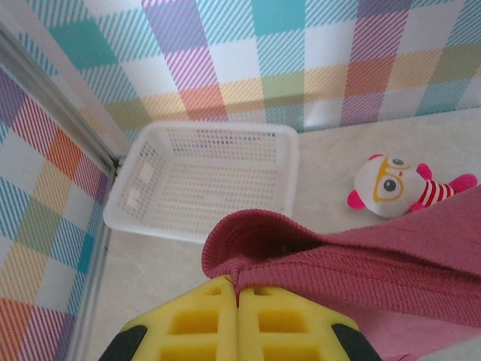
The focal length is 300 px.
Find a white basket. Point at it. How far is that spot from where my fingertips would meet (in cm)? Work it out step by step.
Where the fingertips would meet: at (238, 293), depth ≈ 9.3 cm
White basket: at (189, 173), depth ≈ 69.9 cm
Ahead = object depth − fingertip depth = 69.9 − 9.3 = 60.6 cm
Right of the fingertips ≈ -11.0 cm
Down from the fingertips ≈ -5.4 cm
Straight-line distance = √(ahead² + right² + down²) = √(60.6² + (-11.0)² + (-5.4)²) = 61.8 cm
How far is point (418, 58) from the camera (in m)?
0.571
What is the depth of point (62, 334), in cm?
57.5
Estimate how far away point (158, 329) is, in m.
0.062
